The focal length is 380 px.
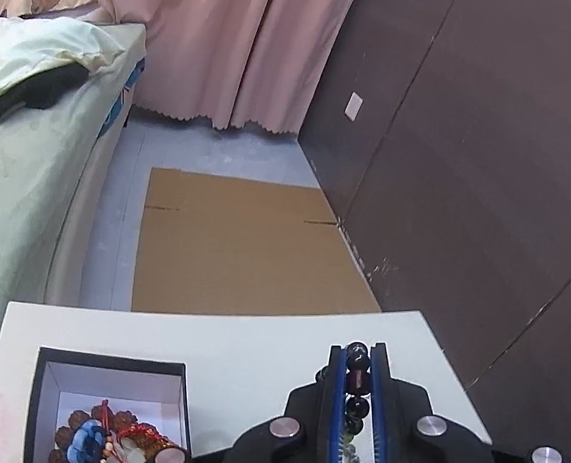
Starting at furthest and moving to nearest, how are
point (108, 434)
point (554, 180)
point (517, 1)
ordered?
1. point (517, 1)
2. point (554, 180)
3. point (108, 434)

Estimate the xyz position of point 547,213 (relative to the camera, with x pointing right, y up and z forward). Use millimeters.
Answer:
(489, 43, 584)

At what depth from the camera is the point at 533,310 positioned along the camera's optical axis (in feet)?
1.934

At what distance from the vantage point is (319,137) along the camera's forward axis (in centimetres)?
159.9

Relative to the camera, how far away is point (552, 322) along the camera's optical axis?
0.545 meters

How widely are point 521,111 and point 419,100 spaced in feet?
1.218

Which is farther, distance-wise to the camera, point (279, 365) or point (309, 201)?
point (309, 201)

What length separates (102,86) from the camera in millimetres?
747

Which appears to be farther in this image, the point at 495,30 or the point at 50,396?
the point at 495,30

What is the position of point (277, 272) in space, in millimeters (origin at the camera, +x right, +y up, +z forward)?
(-25, -118, 1079)

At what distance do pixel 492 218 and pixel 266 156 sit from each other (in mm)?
1093

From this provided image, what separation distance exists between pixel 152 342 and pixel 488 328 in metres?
0.677

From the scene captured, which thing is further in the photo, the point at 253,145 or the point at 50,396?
the point at 253,145

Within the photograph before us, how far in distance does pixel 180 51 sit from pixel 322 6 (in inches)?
23.66

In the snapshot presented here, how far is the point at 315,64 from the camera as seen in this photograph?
154.9 cm

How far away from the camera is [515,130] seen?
2.195ft

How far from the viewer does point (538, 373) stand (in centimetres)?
55.2

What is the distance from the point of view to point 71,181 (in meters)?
0.576

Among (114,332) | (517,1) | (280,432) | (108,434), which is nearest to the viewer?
(280,432)

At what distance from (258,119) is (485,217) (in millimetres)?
1207

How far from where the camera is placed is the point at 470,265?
30.03 inches

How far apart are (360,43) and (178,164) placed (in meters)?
0.849

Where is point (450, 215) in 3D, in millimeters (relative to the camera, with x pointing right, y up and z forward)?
(392, 41, 838)
